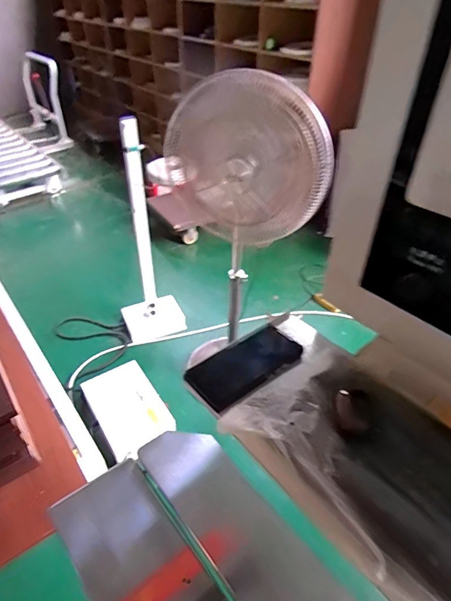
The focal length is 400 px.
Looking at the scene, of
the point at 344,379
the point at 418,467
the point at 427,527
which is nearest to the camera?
the point at 427,527

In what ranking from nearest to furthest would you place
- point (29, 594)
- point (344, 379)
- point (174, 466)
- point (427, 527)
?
point (427, 527) < point (344, 379) < point (174, 466) < point (29, 594)

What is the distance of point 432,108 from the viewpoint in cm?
42.1

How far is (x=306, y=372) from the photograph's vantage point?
51.3 cm

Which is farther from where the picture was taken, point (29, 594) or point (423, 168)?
point (29, 594)

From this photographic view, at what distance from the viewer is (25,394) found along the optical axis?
3.898ft

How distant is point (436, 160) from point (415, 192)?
0.120 feet

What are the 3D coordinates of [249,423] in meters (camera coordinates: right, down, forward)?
(0.026, 0.141, 0.456)

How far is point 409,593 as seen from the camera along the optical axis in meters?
0.34

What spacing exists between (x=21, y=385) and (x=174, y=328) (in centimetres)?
102.0

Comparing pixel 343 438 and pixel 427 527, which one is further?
pixel 343 438

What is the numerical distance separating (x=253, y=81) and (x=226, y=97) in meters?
0.08

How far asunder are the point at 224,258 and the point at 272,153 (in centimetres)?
130.3

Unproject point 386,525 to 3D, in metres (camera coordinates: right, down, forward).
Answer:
(0.152, 0.214, 0.381)

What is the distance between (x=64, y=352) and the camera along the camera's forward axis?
230.0 cm

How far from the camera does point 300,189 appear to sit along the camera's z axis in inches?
48.80

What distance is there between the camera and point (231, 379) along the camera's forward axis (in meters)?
0.55

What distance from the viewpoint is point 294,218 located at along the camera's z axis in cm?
128.8

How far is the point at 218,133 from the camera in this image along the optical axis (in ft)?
3.92

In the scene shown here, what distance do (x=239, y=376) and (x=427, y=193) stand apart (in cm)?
30.9

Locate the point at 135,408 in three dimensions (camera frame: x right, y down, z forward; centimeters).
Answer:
(-38.6, 46.4, 168.2)

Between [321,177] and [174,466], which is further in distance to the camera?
[321,177]

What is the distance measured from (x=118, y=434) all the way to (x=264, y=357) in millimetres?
1290
